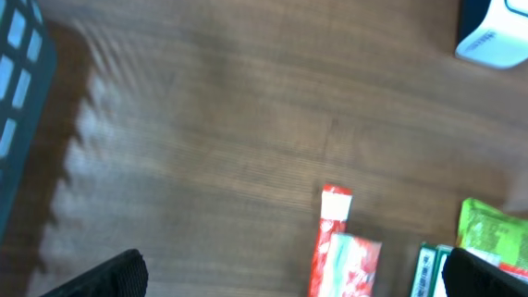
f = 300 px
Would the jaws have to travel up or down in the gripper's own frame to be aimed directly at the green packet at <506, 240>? Go down.
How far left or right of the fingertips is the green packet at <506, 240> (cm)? For the green packet at <506, 240>: 22.7cm right.
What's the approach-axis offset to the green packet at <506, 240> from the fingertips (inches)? The green packet at <506, 240> is 7.1in ahead.
